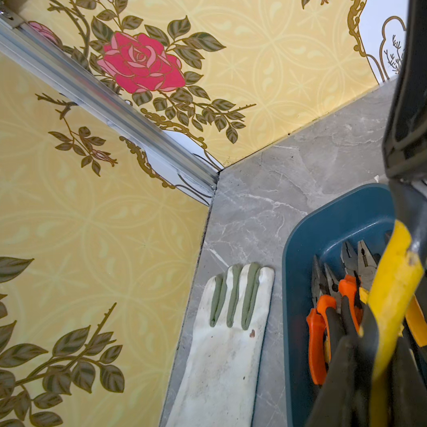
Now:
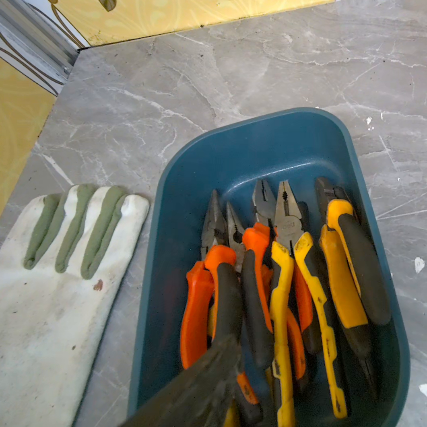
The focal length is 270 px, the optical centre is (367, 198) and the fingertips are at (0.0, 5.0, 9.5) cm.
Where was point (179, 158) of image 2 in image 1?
[292, 238]
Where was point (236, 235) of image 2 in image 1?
[333, 286]
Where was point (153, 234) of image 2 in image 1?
[284, 293]
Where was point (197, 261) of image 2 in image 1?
[311, 308]
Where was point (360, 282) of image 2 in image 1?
[423, 310]
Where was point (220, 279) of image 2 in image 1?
[328, 319]
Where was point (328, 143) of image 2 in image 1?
[388, 204]
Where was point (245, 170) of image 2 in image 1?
[333, 236]
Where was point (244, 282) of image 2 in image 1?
[344, 320]
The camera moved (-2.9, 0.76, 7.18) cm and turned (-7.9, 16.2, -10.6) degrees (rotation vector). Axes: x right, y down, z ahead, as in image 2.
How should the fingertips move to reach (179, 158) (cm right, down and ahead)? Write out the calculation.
In image 1: (292, 238)
Lens distortion: small, but non-square pixels can throw off triangulation
Depth ≈ 23.4 cm
Right of the camera ≈ -16.3 cm
Down from the camera ≈ -3.2 cm
Offset = (right, down, depth) - fingertips = (-16.3, -3.2, 23.4) - (0.0, 5.0, 9.5) = (-16.3, -8.2, 13.9) cm
Would the fingertips close on that exact spot? no
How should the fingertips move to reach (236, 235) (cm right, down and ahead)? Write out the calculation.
In image 1: (333, 286)
Lens distortion: small
Without the rotation = (333, 286) rotated by (7.9, -16.2, 10.6) degrees = (240, 237)
Shift in x = 240 - 236 = 4 px, too small to triangulate
Depth ≈ 24.3 cm
Right of the camera = (x - centre x) × depth / focal length = (236 - 367) × 24.3 / 270 = -11.8 cm
Down from the camera = (y - centre y) × depth / focal length = (235 - 198) × 24.3 / 270 = 3.3 cm
Offset = (right, down, depth) - fingertips = (-11.8, 3.3, 24.3) - (0.0, 5.0, 9.5) = (-11.8, -1.7, 14.8) cm
Would the fingertips close on that exact spot? no
